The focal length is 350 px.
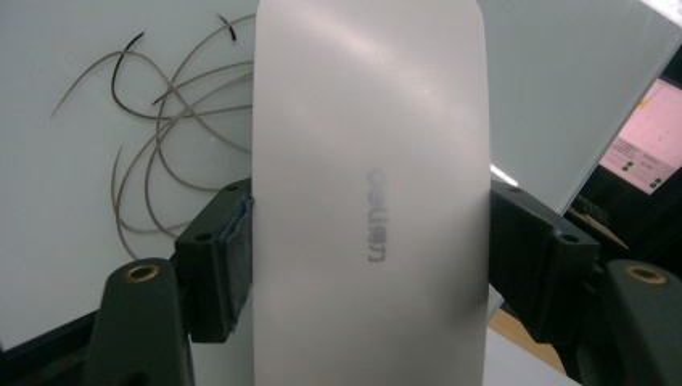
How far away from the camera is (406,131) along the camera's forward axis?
0.086m

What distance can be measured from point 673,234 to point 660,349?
2369 mm

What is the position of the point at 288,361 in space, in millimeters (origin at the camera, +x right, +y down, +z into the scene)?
(-13, 43, 88)

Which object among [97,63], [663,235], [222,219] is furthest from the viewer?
[663,235]

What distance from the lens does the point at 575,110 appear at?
119mm

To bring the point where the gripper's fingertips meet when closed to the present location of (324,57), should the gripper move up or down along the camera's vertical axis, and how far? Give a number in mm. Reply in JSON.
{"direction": "up", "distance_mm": 40}

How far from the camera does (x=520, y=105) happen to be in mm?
120

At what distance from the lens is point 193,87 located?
0.121 metres

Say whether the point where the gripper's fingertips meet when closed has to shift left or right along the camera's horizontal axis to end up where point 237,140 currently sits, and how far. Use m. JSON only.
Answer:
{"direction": "left", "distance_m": 0.044}

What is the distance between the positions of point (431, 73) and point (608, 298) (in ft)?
0.197

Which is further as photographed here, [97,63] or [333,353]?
[97,63]

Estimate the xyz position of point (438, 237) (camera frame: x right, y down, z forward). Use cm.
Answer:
(2.4, 1.1, 8.7)

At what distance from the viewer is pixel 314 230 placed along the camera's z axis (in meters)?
0.086

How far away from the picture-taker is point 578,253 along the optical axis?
0.067 m

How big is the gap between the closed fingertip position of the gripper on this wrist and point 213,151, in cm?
5.7

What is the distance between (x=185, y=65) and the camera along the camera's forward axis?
0.120m

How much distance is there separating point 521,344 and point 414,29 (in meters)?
0.403

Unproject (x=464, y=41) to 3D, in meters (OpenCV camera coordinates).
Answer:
(0.031, -0.038, 0.088)

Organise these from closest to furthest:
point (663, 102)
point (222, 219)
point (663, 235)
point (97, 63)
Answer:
point (222, 219), point (97, 63), point (663, 102), point (663, 235)

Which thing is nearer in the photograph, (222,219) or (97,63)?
(222,219)

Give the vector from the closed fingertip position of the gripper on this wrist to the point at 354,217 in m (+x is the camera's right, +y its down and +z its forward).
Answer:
(-0.005, 0.000, -0.026)

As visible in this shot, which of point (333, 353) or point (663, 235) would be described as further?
point (663, 235)

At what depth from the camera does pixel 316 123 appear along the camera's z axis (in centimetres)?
8.5

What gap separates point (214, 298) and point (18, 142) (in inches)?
4.51

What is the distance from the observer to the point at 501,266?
0.279 feet

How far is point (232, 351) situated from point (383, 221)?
78 millimetres

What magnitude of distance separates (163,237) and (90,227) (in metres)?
0.027
